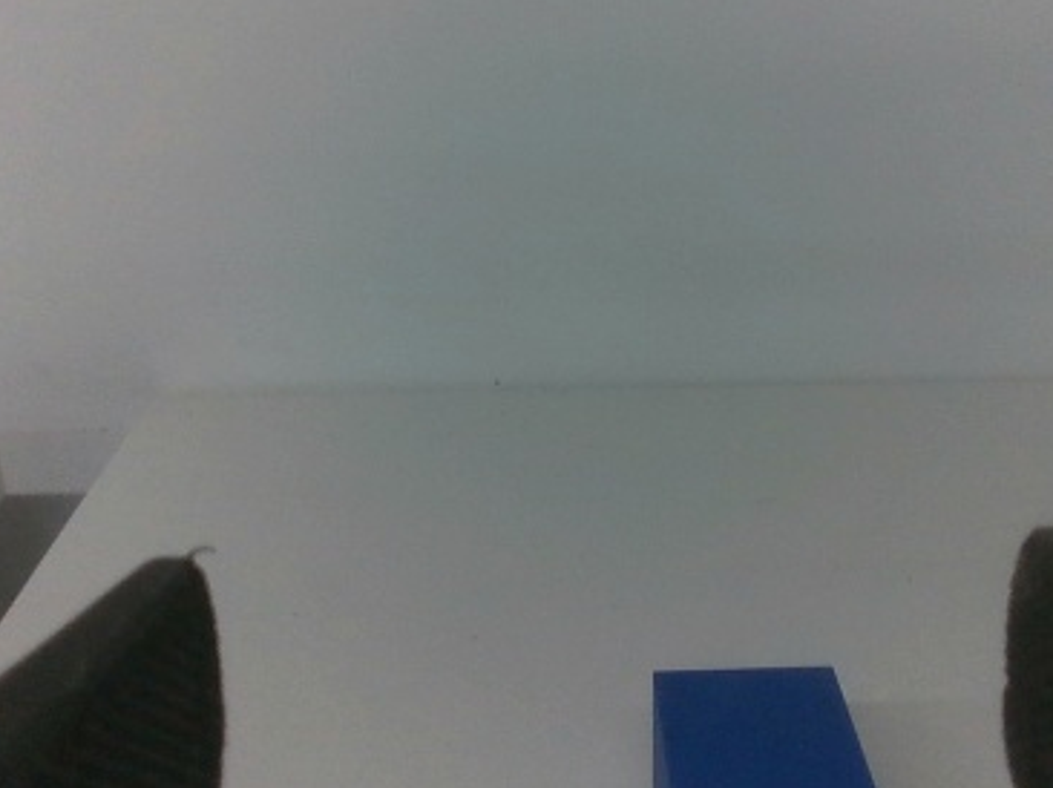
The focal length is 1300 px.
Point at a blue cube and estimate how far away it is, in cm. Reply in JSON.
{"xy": [758, 754], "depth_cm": 33.4}
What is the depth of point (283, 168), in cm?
61.4
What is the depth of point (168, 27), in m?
0.590
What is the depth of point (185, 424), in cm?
62.7
